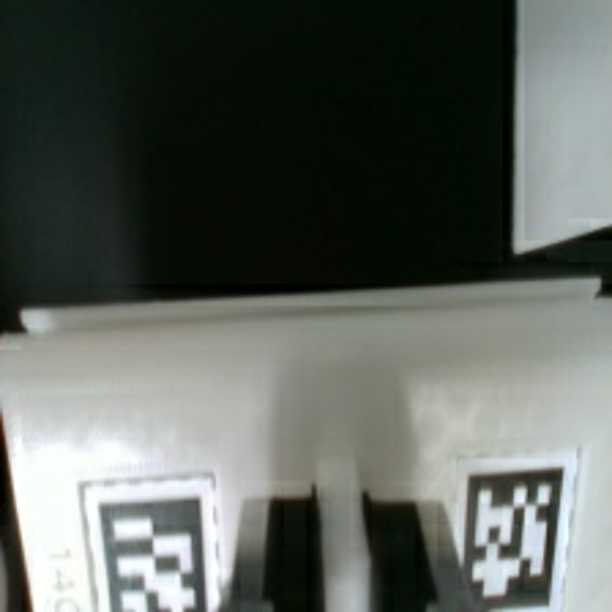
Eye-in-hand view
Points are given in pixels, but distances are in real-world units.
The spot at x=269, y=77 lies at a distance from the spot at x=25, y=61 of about 0.057 m.
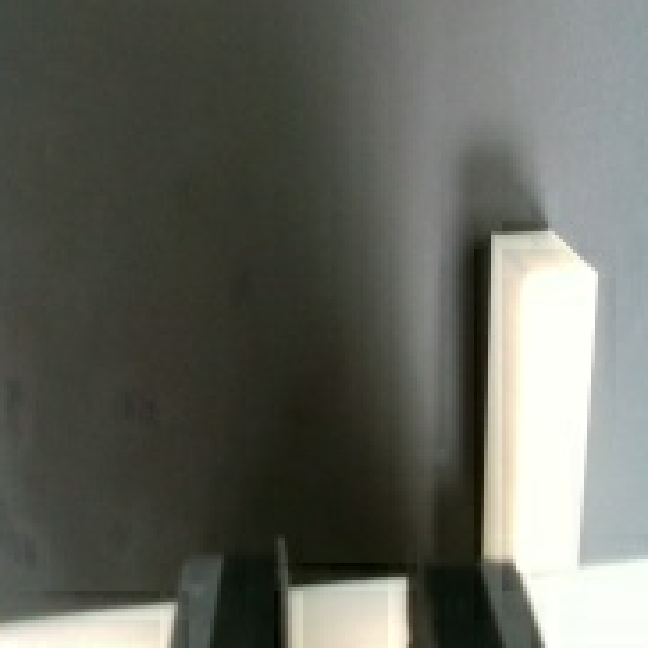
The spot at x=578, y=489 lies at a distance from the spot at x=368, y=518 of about 0.071 m.
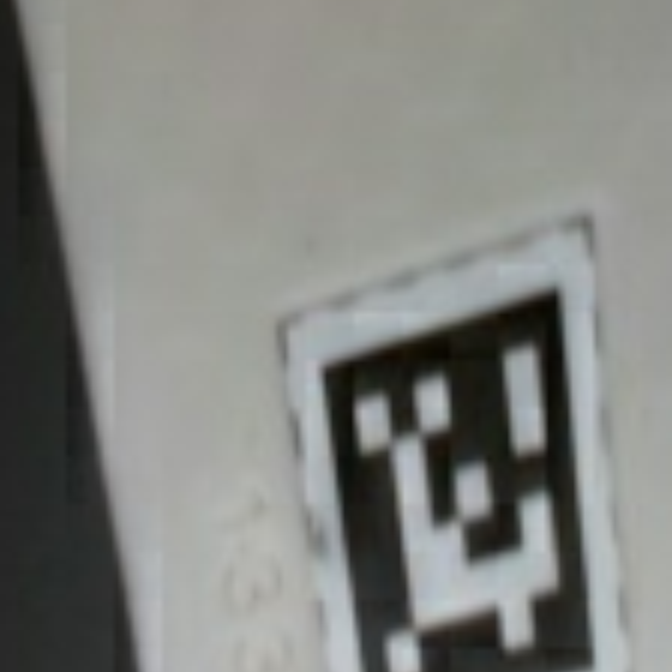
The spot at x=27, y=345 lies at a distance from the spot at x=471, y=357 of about 0.225 m.
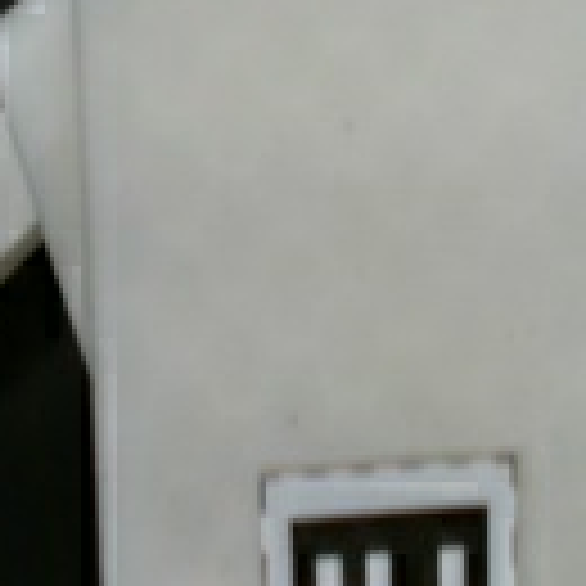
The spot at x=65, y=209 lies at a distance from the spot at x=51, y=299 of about 0.141 m.
